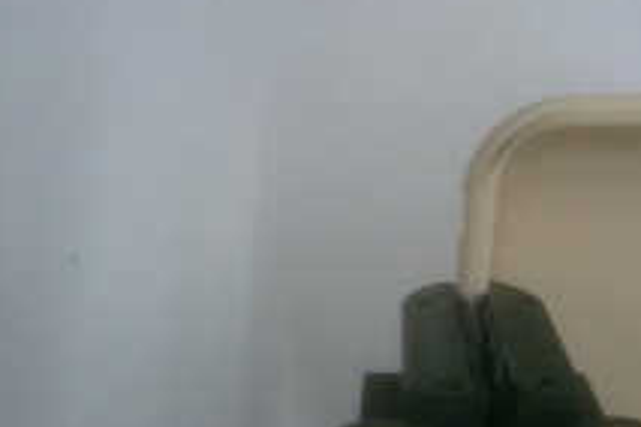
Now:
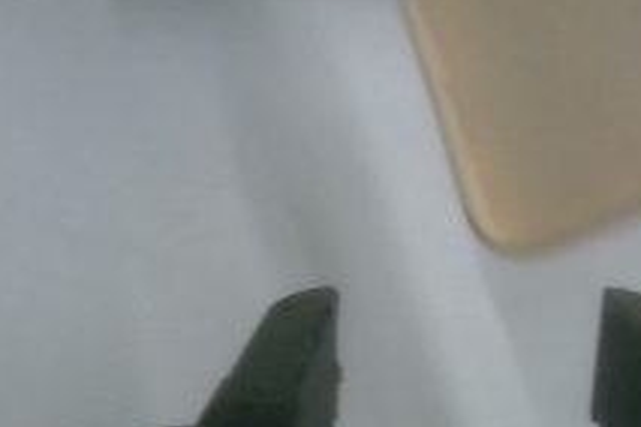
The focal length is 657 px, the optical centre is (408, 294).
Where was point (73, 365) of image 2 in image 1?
[215, 101]
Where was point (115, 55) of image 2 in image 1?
out of view
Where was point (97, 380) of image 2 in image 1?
[236, 124]
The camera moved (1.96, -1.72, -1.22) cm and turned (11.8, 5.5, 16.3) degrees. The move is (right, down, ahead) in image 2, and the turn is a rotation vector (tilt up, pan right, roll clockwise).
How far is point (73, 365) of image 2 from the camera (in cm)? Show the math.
Match in image 1: (215, 101)
Lens distortion: small
With the camera's turn undone = (215, 101) rotated by (-11.8, -5.5, -16.3) degrees = (124, 306)
Disparity in y = 306 − 365 = -59 px
Pixels from centre = 306 − 294 = 12 px
Depth = (focal length × move down − pixels from centre × move ahead) ÷ disparity = (657 × (-1.72) − 12 × (-1.22)) ÷ (-59) = (-1130.04 − (-14.64)) ÷ (-59) = -1115.4 ÷ (-59) = 18.9 cm
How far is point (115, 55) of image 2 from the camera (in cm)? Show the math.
Match in image 1: out of view, so can't triangulate
Estimated depth ≈ 24.2 cm
